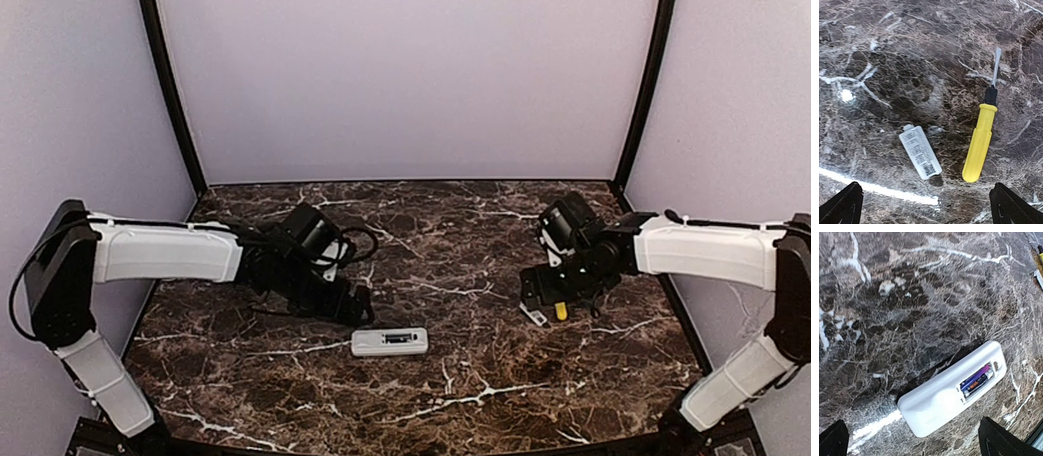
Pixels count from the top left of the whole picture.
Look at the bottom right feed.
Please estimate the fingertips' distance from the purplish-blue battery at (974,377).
88 millimeters
